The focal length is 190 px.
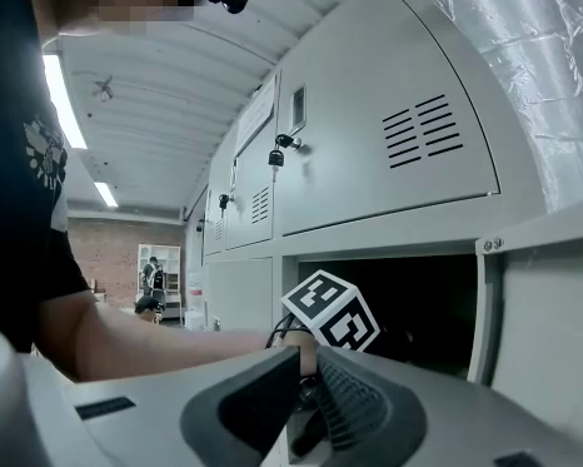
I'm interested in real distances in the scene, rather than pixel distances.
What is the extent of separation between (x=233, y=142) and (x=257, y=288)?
1.644 feet

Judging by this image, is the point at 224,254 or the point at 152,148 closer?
the point at 224,254

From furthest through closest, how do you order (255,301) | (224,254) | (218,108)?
1. (218,108)
2. (224,254)
3. (255,301)

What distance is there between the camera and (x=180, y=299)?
12.570 feet

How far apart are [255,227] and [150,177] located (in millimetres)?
3514

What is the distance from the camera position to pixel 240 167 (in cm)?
49.6

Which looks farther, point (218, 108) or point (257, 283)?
point (218, 108)

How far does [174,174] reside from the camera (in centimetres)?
288.0

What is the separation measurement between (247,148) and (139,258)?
4.553m

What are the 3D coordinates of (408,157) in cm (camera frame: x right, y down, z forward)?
(10.3, -7.0, 14.7)

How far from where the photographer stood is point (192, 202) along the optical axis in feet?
12.625

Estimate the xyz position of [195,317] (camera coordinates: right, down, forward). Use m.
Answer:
(-1.053, 0.890, 1.828)

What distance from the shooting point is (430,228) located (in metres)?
0.126

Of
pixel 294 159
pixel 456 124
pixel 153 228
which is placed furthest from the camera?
pixel 153 228

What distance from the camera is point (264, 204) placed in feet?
1.166

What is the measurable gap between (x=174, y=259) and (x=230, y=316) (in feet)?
14.760

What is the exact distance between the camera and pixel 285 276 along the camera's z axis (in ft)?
0.936

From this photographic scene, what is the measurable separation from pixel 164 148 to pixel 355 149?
9.473ft

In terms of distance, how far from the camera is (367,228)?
6.88 inches

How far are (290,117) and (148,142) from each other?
2.682m

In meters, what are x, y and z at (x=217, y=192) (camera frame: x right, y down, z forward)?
(-0.277, -0.156, 0.682)

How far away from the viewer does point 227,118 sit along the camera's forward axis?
1.888m

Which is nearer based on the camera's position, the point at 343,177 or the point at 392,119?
the point at 392,119
